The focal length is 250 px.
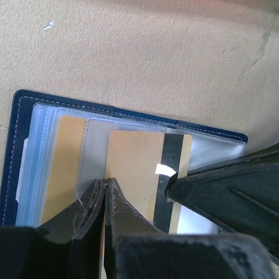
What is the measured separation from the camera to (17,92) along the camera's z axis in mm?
131

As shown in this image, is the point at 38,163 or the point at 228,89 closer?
the point at 38,163

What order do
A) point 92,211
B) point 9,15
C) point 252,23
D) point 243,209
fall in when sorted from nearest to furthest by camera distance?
point 92,211
point 9,15
point 243,209
point 252,23

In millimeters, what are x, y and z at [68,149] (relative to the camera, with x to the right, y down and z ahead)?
(-42, 6, 144)

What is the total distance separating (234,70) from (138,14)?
0.08 m

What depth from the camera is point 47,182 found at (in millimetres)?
143

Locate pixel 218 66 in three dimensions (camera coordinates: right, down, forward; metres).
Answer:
(0.055, -0.051, 0.179)

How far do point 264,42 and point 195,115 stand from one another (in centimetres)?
7.5

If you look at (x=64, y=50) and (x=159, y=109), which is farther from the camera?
(x=159, y=109)

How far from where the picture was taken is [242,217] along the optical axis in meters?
0.15

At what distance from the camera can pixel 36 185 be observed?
0.14 m

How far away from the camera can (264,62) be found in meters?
0.19

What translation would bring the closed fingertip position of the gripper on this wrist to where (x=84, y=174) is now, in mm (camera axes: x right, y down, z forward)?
(-13, -5, 3)

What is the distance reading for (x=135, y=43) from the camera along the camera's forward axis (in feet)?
0.50

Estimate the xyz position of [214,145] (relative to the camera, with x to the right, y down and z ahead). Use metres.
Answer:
(0.054, 0.005, 0.189)

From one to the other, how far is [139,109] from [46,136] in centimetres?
6.0

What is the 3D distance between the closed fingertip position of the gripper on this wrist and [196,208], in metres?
0.06

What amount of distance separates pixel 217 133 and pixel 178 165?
42 mm

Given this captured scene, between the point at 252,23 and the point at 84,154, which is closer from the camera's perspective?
the point at 84,154

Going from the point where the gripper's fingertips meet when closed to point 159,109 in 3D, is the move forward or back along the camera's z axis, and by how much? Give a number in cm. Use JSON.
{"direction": "forward", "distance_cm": 2.1}

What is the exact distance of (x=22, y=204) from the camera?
0.14 meters

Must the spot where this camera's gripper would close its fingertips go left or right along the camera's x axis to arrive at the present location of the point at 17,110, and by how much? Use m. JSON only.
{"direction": "left", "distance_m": 0.047}

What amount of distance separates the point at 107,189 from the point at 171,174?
64 millimetres

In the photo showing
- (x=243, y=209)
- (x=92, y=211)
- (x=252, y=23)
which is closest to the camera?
(x=92, y=211)

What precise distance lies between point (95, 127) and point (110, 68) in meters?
0.04

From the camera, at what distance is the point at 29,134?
0.14 m

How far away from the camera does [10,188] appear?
0.454ft
